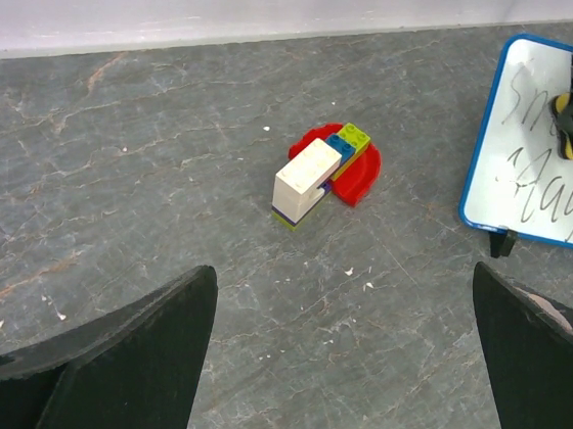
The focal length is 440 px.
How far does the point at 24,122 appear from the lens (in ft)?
1.691

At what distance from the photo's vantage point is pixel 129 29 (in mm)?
583

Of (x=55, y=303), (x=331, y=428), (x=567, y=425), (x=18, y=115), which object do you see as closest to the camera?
(x=567, y=425)

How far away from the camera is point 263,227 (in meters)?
0.477

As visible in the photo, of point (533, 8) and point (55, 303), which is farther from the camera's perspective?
point (533, 8)

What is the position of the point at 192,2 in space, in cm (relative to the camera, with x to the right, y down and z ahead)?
(-11.4, -26.5, 57.4)

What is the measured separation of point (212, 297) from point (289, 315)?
0.966ft

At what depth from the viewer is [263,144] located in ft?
1.739

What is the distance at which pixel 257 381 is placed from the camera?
402 millimetres

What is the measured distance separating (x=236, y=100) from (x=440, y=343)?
37.0cm

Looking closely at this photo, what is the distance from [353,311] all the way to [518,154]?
0.245 meters

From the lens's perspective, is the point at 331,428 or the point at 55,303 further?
the point at 55,303

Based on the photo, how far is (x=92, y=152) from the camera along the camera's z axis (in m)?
0.504

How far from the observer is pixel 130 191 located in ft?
1.592

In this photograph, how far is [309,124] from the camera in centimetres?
55.2

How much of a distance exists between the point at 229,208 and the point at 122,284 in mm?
127

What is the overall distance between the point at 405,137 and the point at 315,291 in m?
0.244

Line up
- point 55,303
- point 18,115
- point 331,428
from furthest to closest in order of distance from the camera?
point 18,115 > point 55,303 > point 331,428

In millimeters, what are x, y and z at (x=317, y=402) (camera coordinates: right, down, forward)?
(29, 170, 396)

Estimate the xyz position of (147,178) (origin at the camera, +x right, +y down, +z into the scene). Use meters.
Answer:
(-0.144, -0.038, 0.494)

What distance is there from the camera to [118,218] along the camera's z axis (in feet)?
1.540

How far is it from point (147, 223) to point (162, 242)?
0.087ft

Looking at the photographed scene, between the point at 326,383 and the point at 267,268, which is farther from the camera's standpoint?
the point at 267,268
